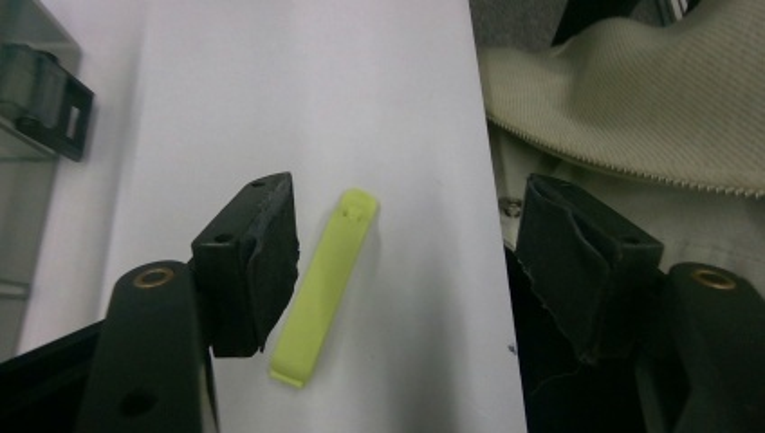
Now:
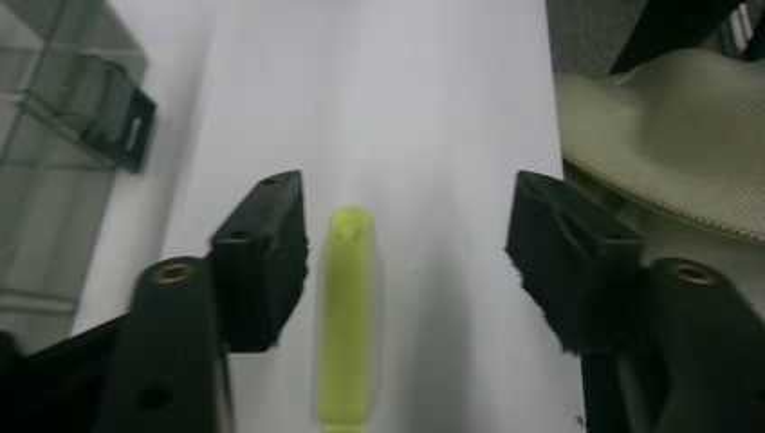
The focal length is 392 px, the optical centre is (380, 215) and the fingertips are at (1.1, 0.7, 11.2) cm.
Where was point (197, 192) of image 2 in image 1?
[142, 175]
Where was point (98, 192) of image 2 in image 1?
[42, 181]
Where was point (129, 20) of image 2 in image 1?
[57, 15]
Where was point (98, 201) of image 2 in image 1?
[43, 189]
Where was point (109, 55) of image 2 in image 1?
[38, 46]
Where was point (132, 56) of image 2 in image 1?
[64, 49]
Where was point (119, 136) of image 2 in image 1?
[57, 123]
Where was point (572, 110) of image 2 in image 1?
[507, 81]
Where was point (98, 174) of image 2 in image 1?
[40, 164]
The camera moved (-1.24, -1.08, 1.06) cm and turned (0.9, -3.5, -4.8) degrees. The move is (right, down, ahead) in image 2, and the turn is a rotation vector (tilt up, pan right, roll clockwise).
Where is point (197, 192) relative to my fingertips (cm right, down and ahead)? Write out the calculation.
Same point in image 1: (142, 175)
Lens distortion: small
With the camera's turn undone = (142, 175) rotated by (-0.9, 3.5, 4.8) degrees = (178, 164)
Parallax in y = 164 − 192 = -28 px
Pixels from centre = 164 − 215 = -51 px
Depth = (focal length × move down − pixels from centre × move ahead) / parallax = (392 × (-1.08) − (-51) × 1.06) / (-28) = (-423.36 − (-54.06)) / (-28) = -369.3 / (-28) = 13.2 cm
Right of the camera = (x − centre x) × depth / focal length = (197 − 380) × 13.2 / 392 = -6.2 cm
Down from the camera = (y − centre y) × depth / focal length = (192 − 215) × 13.2 / 392 = -0.8 cm
From the fingertips = (right, down, depth) − fingertips = (-6.2, -0.8, 13.2) − (1.1, 0.7, 11.2) = (-7.3, -1.5, 2.0) cm
Between the fingers? no
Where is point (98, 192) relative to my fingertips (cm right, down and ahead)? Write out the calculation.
Same point in image 1: (42, 181)
Lens distortion: small
With the camera's turn undone = (42, 181) rotated by (-0.9, 3.5, 4.8) degrees = (86, 163)
Parallax in y = 163 − 192 = -29 px
Pixels from centre = 163 − 215 = -52 px
Depth = (focal length × move down − pixels from centre × move ahead) / parallax = (392 × (-1.08) − (-52) × 1.06) / (-29) = (-423.36 − (-55.12)) / (-29) = -368.24 / (-29) = 12.7 cm
Right of the camera ≈ -9.3 cm
Down from the camera ≈ -0.8 cm
From the fingertips = (right, down, depth) − fingertips = (-9.3, -0.8, 12.7) − (1.1, 0.7, 11.2) = (-10.4, -1.5, 1.5) cm
Between the fingers? no
